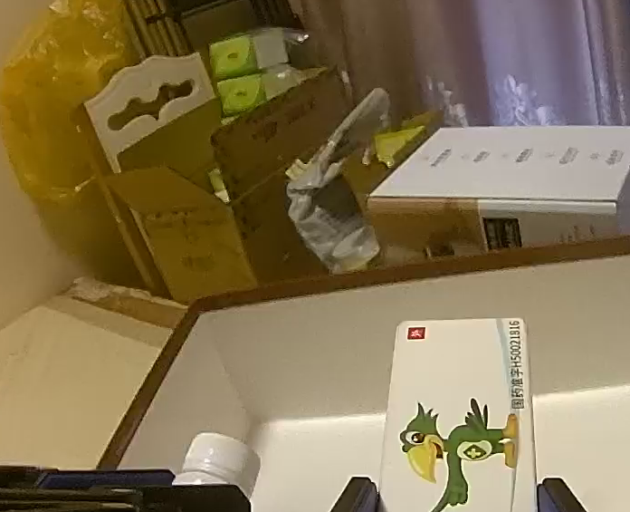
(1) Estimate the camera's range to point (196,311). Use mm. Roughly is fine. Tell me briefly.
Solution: It's roughly 459 millimeters from the lens.
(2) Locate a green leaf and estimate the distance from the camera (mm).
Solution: There isn't a green leaf in this view.
